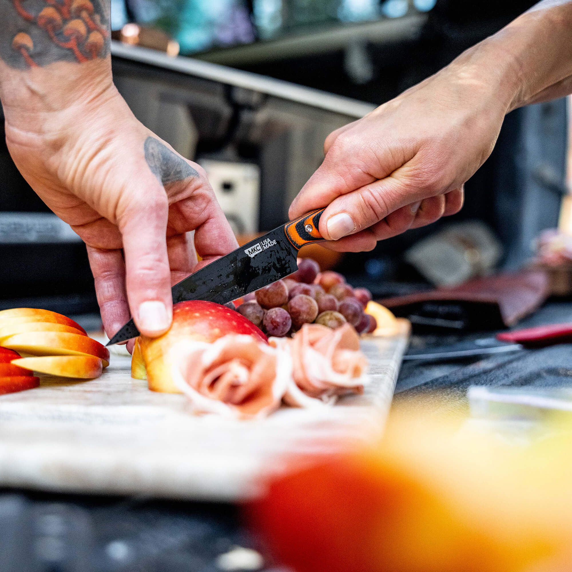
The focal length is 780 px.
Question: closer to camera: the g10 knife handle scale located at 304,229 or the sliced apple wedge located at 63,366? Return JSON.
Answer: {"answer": "sliced apple wedge"}

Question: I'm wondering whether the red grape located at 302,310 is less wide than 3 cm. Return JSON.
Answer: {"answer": true}

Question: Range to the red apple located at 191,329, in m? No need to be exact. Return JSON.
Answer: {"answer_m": 0.38}

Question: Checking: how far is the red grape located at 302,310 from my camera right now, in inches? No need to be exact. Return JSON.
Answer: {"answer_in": 18}

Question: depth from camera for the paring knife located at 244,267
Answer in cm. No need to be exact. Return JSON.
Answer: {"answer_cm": 43}

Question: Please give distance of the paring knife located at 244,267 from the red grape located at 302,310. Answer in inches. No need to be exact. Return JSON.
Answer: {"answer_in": 2}

